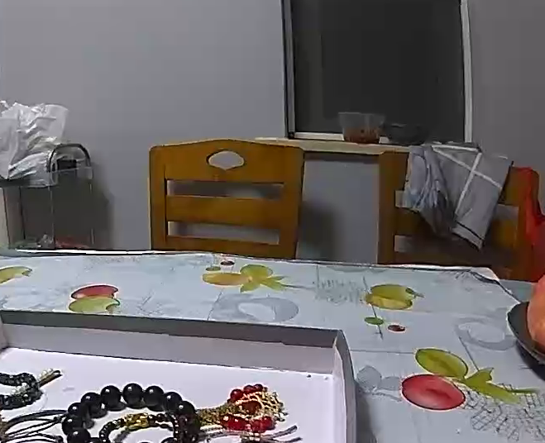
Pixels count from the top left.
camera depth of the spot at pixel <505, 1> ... 128 centimetres.
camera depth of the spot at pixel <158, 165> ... 135 centimetres.
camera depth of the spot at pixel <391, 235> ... 126 centimetres.
